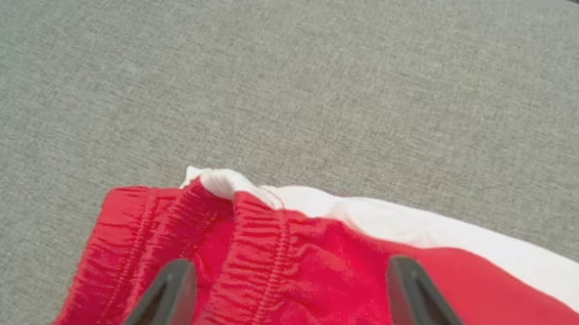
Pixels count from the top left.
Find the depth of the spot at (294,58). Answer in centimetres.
25.1 cm
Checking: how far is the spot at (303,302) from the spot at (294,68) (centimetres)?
14.0 cm
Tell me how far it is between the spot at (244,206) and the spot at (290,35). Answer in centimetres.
14.0 cm
